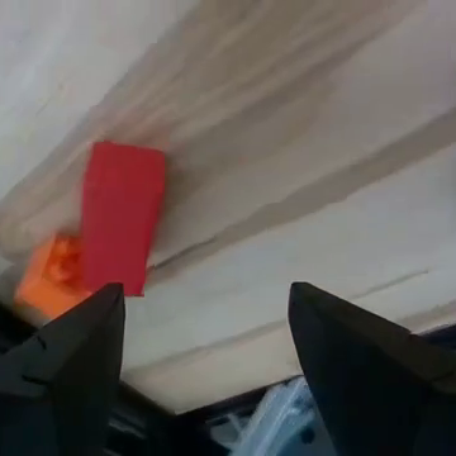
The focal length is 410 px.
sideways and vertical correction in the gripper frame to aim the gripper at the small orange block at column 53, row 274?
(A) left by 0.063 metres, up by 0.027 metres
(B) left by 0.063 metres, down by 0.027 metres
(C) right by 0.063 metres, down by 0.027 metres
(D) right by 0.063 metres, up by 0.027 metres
(B)
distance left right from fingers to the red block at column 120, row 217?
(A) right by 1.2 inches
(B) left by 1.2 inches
(B)
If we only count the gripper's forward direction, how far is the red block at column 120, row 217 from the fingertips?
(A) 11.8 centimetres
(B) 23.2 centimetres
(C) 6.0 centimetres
(C)
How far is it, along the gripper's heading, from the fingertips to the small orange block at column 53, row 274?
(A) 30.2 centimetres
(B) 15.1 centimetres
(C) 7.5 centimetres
(C)
